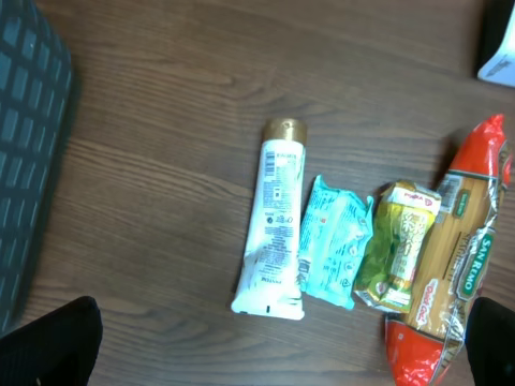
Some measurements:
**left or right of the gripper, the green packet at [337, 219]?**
Right

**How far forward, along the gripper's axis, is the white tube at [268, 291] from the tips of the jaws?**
About 210 mm

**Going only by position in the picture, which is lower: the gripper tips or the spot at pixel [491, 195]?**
The gripper tips

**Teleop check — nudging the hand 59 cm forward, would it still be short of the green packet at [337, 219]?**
No

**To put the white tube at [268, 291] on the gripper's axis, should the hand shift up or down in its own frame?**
Down

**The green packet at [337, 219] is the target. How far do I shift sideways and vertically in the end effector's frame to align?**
65 mm right, 122 mm down

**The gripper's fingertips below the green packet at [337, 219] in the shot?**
Yes

